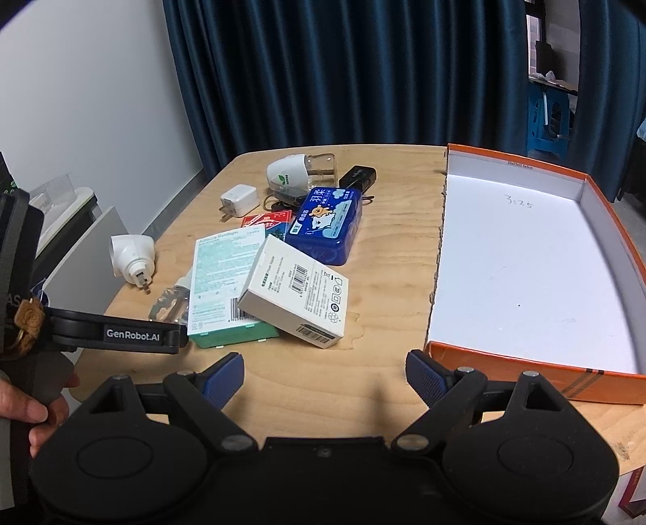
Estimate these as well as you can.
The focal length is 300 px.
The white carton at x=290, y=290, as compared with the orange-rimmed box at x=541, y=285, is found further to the left in the image.
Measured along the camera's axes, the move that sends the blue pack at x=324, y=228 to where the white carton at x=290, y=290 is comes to 0.9 inches left, 2.3 inches down and 3.0 inches back.
